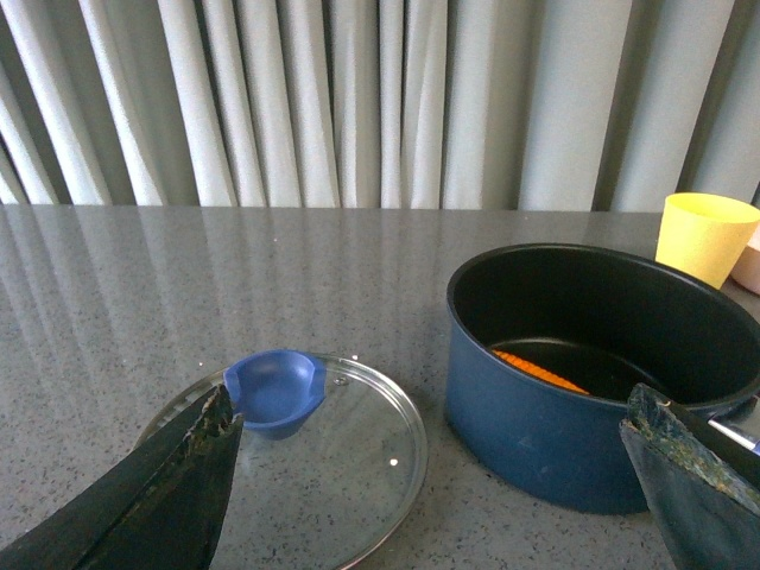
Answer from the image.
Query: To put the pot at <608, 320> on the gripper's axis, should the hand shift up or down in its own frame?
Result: down
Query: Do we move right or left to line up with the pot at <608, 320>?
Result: right
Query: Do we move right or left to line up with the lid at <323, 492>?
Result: left
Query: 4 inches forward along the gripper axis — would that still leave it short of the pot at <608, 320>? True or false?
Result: true
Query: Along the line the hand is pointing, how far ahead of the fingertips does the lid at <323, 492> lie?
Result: 9.3 centimeters
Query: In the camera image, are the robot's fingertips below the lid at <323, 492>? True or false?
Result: false
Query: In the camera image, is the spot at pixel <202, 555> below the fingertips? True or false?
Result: true
